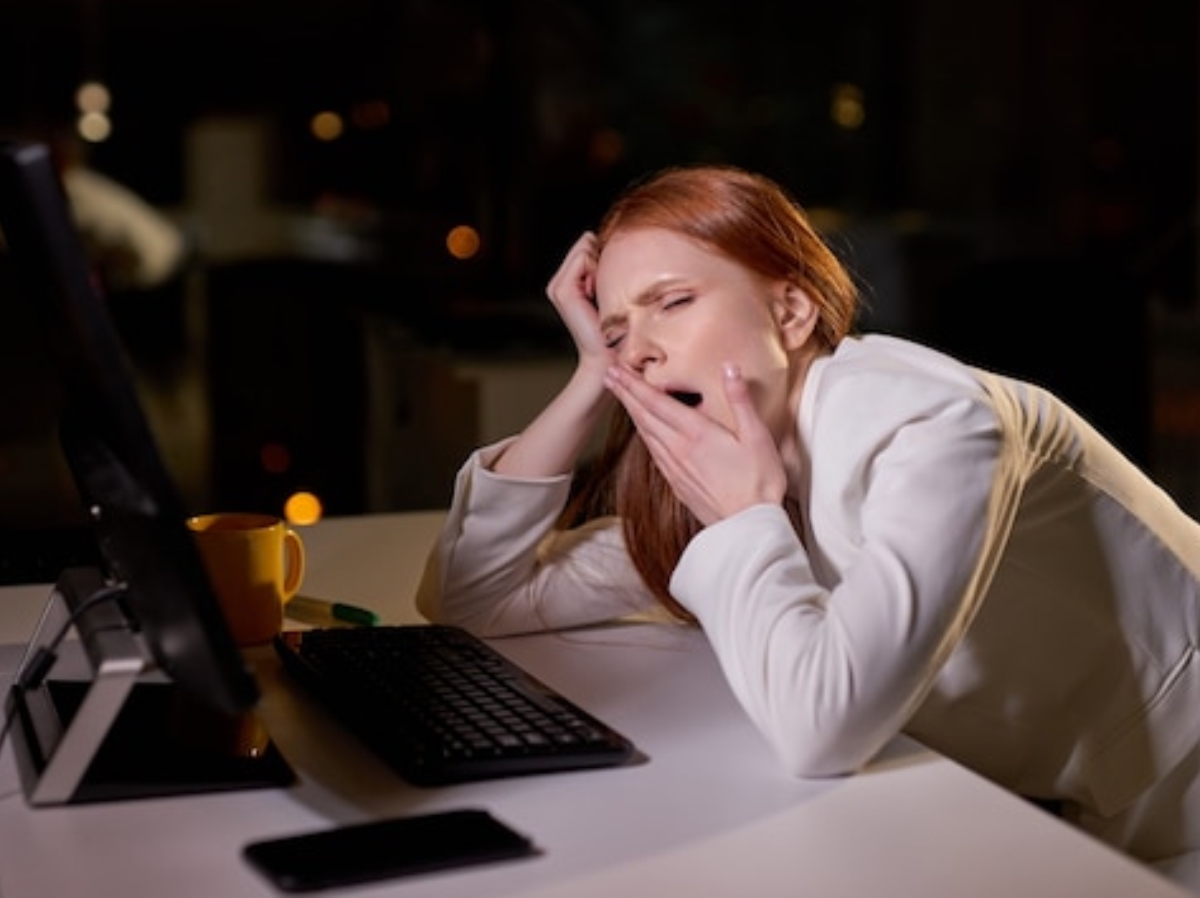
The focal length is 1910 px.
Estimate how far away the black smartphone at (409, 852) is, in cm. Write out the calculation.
Opposite edges: (255, 872), (515, 829)
True size across the view ≈ 15.5 cm
Size in the image = √((515 − 255)² + (872 − 829)²) = 264 px
Distance = focal length × true size / size in the image = 1910 × 15.5 / 264 = 112.1 cm
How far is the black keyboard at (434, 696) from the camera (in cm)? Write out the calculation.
Opposite edges: (277, 642), (635, 759)
True size across the view ≈ 27.3 cm
Size in the image = √((635 − 277)² + (759 − 642)²) = 377 px
Distance = focal length × true size / size in the image = 1910 × 27.3 / 377 = 138.3 cm
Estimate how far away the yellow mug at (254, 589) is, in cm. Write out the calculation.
Opposite edges: (245, 513), (245, 648)
True size across the view ≈ 11.5 cm
Size in the image = 648 − 513 = 135 px
Distance = focal length × true size / size in the image = 1910 × 11.5 / 135 = 162.7 cm
